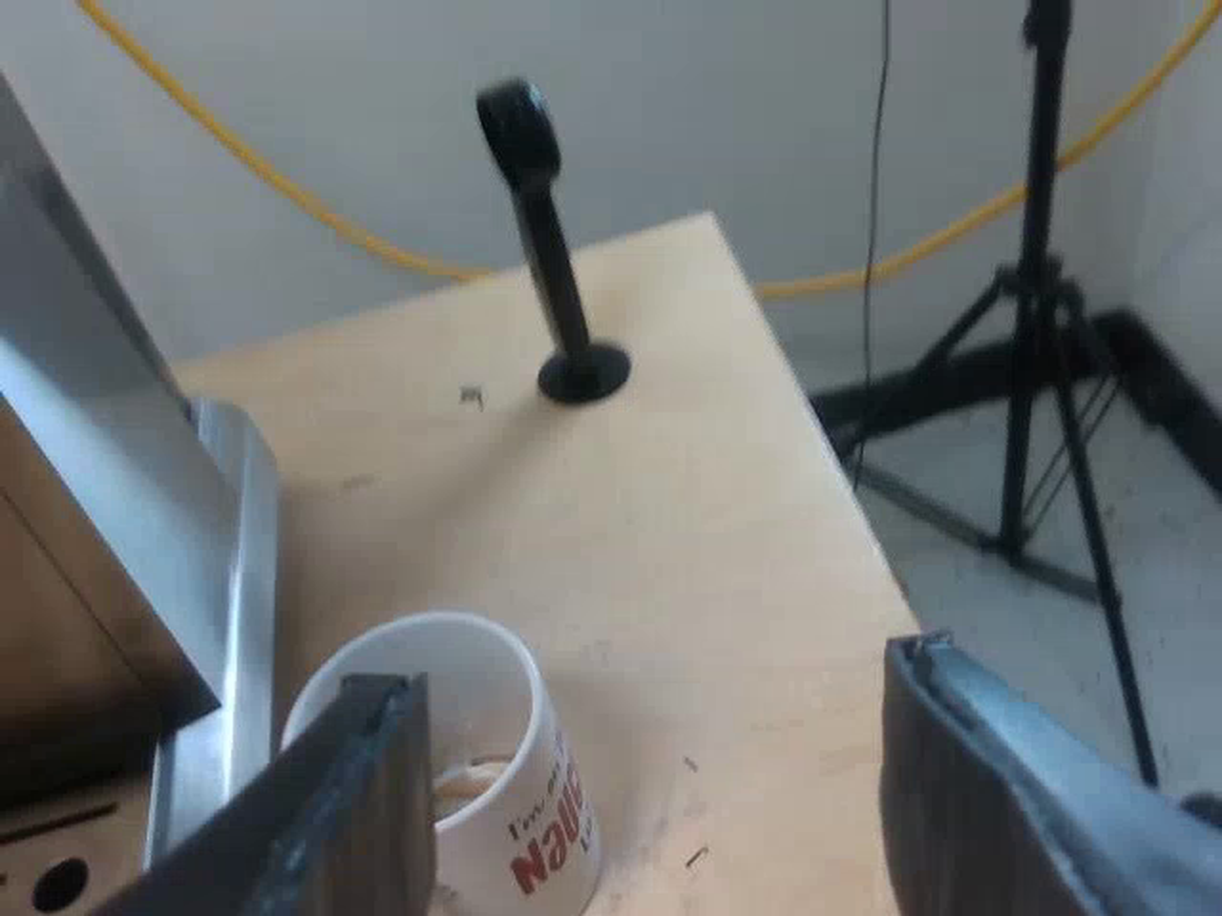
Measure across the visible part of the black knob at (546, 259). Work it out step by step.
Real size ≈ 16.2 cm
Opposite edges: (490, 87), (593, 401)
Size in pixels = √((593 − 490)² + (401 − 87)²) = 330 px
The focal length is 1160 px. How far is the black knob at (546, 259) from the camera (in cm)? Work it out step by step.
Depth = focal length × real size ÷ size in pixels = 1160 × 16.2 ÷ 330 = 56.9 cm
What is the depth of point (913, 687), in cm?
10.3
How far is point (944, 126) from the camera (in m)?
1.28
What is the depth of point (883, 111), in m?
1.25
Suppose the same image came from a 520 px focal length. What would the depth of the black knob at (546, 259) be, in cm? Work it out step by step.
Depth = focal length × real size ÷ size in pixels = 520 × 16.2 ÷ 330 = 25.5 cm
